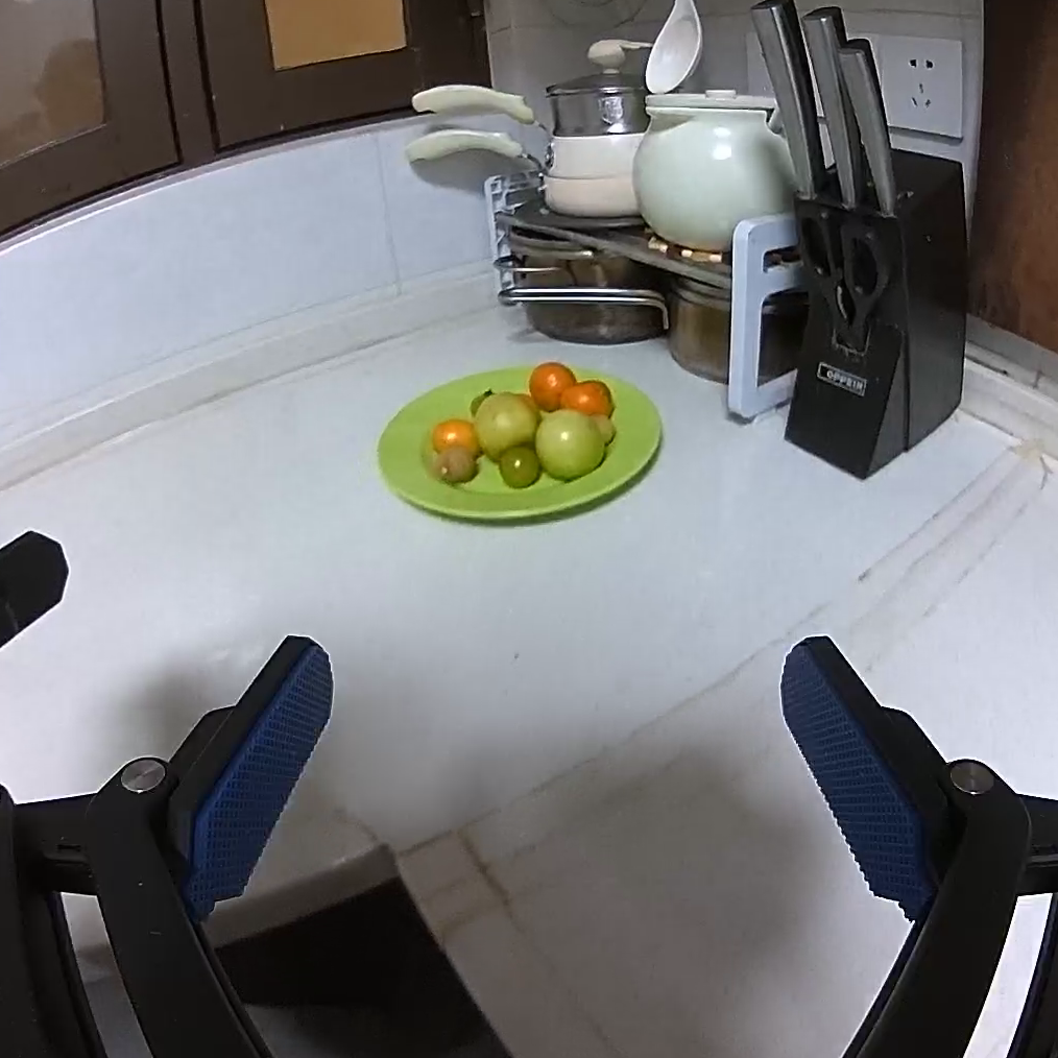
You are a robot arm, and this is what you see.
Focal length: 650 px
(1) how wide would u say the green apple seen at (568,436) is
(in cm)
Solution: My estimate is 4.5 cm.
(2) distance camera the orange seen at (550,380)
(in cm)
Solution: That's 52.2 cm.
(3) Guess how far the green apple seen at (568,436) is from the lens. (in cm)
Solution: The depth is 44.2 cm.
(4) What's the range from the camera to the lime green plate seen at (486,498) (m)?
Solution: The depth is 0.435 m.
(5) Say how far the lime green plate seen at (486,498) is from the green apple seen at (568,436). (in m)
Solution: Best guess: 0.070 m.
